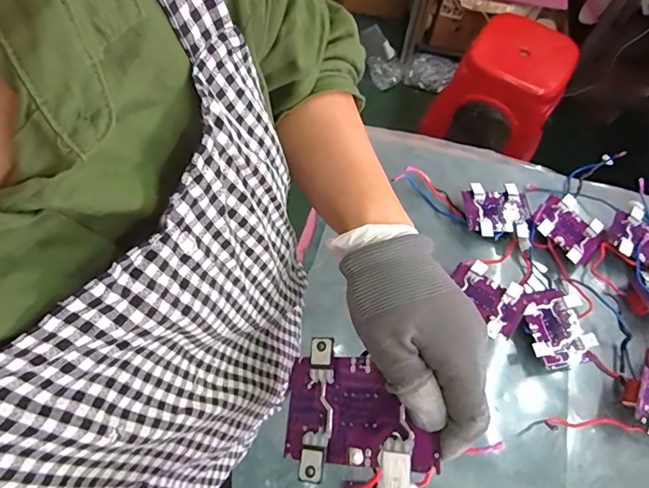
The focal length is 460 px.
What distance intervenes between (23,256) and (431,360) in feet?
0.654

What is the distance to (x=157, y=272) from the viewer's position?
193mm

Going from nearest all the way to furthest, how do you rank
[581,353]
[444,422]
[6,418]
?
[6,418] < [444,422] < [581,353]

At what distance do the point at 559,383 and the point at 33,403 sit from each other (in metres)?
0.579

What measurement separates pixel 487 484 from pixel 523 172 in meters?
0.457

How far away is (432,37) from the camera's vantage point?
1744 millimetres

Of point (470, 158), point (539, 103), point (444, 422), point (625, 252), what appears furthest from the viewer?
point (539, 103)

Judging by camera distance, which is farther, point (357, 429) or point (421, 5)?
point (421, 5)

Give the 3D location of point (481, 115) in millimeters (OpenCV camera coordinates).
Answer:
(606, -498, 1774)

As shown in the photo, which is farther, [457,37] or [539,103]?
[457,37]

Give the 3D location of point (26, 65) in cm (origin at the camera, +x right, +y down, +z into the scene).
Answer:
(-8.6, -5.2, 13.3)

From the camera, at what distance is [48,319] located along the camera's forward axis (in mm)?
160

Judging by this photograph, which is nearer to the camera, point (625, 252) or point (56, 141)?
point (56, 141)

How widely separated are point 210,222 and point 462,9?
1722mm

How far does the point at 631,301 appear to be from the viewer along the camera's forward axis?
0.622 meters

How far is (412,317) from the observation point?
10.03 inches

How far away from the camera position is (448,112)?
4.756 ft

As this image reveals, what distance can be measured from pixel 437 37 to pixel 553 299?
143.5 cm

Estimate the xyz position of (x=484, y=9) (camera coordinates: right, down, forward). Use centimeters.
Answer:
(55.3, -80.9, 158.9)

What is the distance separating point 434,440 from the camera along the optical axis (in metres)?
0.261

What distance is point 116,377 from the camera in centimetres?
20.6

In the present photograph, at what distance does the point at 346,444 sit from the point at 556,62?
1.344 m

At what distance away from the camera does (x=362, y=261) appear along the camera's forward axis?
275mm
